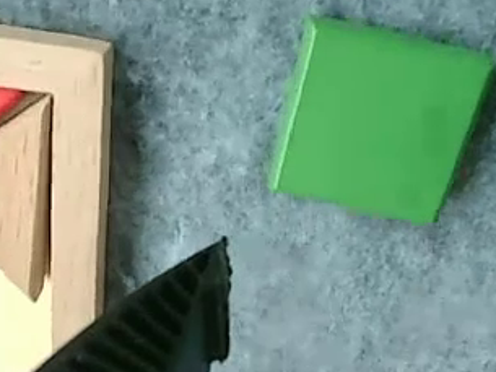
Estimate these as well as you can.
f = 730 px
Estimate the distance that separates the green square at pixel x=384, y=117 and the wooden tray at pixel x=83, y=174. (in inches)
About 2.3 in.
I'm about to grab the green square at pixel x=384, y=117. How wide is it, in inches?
About 1.4 in.
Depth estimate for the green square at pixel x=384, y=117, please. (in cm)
About 13.7 cm.
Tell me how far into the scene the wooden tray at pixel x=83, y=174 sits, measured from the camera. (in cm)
About 14.5 cm.
